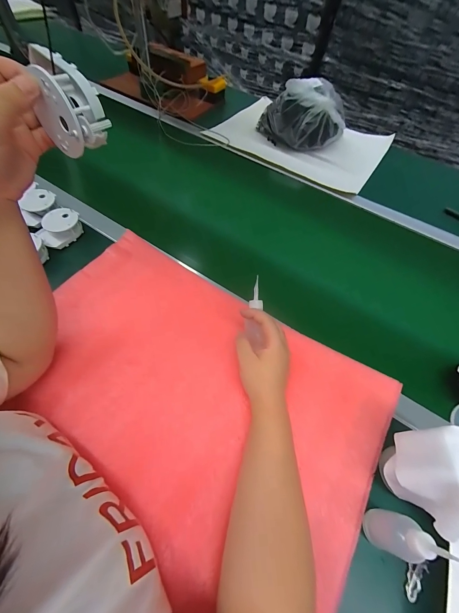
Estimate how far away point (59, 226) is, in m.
0.49
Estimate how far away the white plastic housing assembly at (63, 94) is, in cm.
22.5
